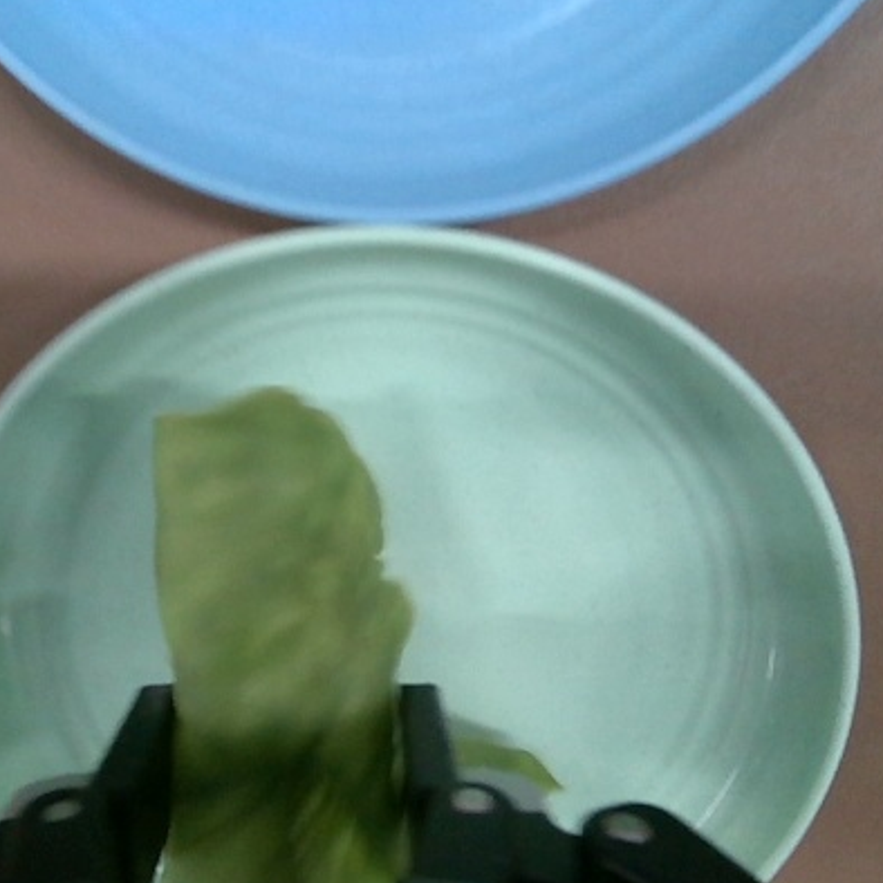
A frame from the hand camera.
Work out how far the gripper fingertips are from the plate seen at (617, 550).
8.1 centimeters
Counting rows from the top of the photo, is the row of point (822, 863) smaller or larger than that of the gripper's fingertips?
larger
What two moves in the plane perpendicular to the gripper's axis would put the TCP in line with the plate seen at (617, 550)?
right: 7.1 centimeters; up: 2.5 centimeters
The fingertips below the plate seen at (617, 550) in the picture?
yes
